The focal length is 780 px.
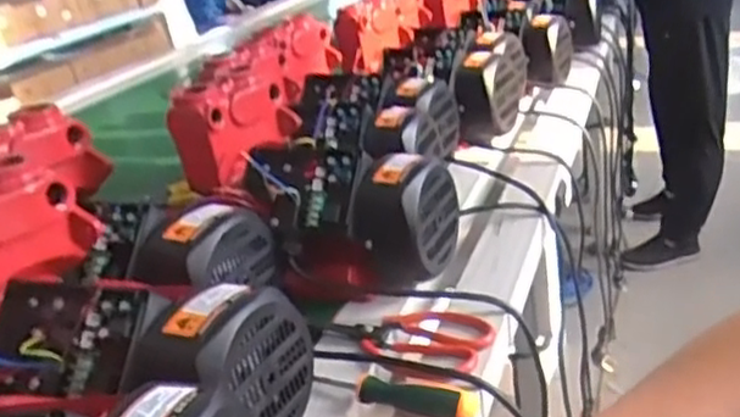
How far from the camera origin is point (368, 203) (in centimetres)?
74.4

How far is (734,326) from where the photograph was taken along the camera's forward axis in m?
0.309

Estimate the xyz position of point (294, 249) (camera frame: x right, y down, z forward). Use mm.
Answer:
(-67, 39, 753)

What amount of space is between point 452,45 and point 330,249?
1.812ft

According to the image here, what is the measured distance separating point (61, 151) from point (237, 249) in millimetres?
186

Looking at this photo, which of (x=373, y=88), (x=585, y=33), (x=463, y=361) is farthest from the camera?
(x=585, y=33)

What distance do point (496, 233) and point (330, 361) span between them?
317 mm

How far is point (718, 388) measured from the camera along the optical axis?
286 mm

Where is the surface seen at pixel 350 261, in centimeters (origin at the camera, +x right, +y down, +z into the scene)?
(-1.6, 5.0, 75.0)

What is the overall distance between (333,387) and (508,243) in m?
0.338

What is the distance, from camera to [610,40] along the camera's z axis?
1640 millimetres

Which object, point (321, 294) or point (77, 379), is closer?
point (77, 379)

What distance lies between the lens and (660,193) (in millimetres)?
2297

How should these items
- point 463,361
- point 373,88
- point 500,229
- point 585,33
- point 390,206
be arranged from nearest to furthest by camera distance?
point 463,361
point 390,206
point 500,229
point 373,88
point 585,33

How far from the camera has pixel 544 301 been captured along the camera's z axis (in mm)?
1149

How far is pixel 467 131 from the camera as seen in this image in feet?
3.620

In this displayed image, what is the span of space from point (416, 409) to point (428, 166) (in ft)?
0.860

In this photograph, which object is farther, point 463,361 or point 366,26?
point 366,26

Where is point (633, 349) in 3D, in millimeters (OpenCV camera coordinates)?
(611, 327, 1744)

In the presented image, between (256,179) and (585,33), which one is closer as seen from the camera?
(256,179)

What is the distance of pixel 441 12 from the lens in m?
1.388

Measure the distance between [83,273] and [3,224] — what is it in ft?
0.416

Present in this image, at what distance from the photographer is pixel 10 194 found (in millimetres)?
626
